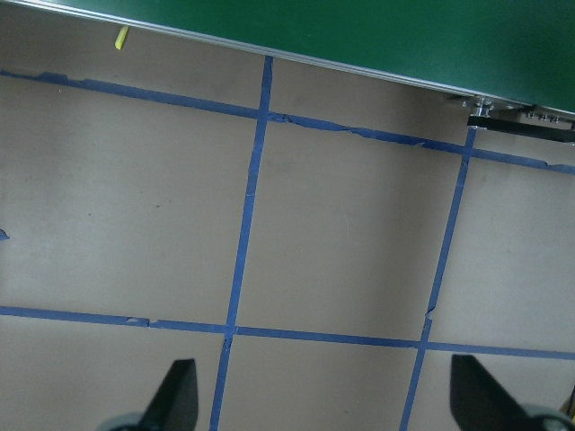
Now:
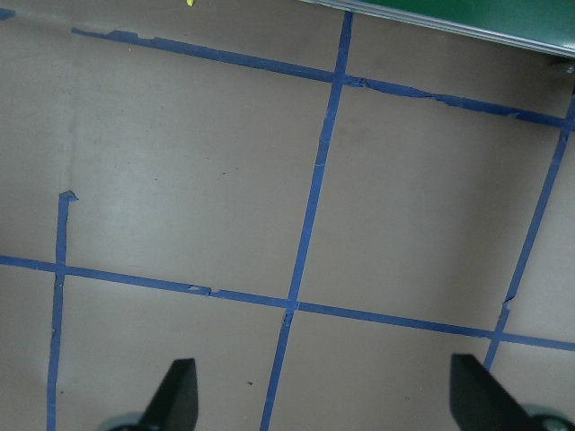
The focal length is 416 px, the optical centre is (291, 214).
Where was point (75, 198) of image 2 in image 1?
[6, 237]
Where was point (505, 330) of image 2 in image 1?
[430, 339]
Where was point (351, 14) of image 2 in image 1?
[271, 58]
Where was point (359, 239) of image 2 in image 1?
[291, 262]
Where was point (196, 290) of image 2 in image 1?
[134, 322]
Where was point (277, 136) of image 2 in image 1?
[208, 169]
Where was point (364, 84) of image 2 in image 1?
[286, 120]
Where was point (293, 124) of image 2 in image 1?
[223, 157]
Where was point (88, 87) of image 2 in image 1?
[18, 127]
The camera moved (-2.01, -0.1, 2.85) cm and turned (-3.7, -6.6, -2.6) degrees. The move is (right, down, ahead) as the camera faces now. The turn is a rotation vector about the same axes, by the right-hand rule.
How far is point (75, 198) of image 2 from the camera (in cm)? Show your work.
Match in image 1: (6, 237)
Lens distortion: small
Without the rotation = (6, 237) rotated by (3.7, 6.6, 2.6) degrees = (72, 198)
Parallax in x = 72 - 75 = -3 px, too small to triangulate
Depth: about 42.1 cm
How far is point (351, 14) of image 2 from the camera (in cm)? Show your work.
Match in image 1: (271, 58)
Lens distortion: small
Without the rotation = (271, 58) rotated by (3.7, 6.6, 2.6) degrees = (327, 26)
Parallax in x = 327 - 351 = -24 px
Pixels from centre = 327 - 291 = 36 px
Depth = (focal length * move right - pixels from centre * move ahead) / parallax = (416 * (-2.01) - 36 * 2.85) / (-24) = (-836.16 - 102.6) / (-24) = -938.76 / (-24) = 39.1 cm
